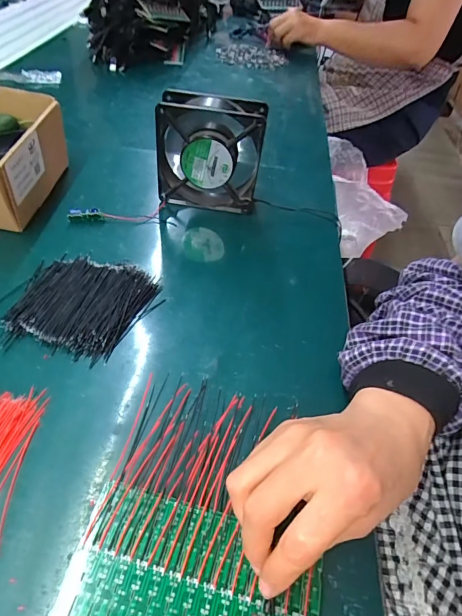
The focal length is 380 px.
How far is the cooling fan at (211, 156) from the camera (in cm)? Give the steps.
Endpoints: (166, 89), (166, 220)
Real size ≈ 15.8 cm
Size in pixels = 220 − 89 = 131 px
Depth = focal length × real size / size in pixels = 380 × 15.8 / 131 = 45.8 cm
